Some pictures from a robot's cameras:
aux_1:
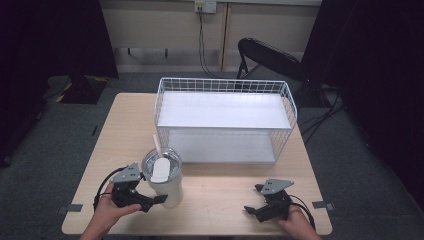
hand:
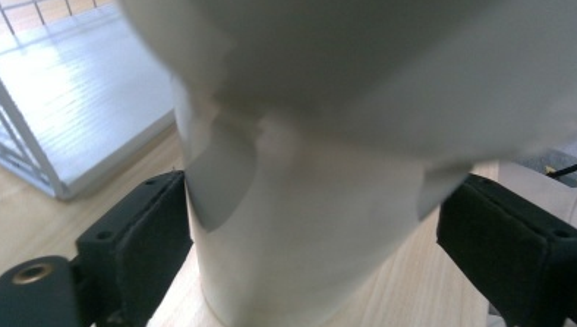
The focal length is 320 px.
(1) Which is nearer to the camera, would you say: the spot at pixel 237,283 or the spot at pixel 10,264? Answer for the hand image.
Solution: The spot at pixel 237,283 is nearer.
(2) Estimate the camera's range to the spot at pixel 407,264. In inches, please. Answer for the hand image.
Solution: Its depth is about 7.6 inches.
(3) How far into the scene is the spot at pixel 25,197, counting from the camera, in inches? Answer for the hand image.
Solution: The camera is 7.2 inches from the spot at pixel 25,197.
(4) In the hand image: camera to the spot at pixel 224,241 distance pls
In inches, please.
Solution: Roughly 3.6 inches from the viewpoint.
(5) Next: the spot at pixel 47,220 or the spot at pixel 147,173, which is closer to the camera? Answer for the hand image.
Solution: Looks like the spot at pixel 47,220.
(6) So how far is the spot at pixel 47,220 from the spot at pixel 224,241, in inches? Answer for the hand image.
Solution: Around 5.6 inches.
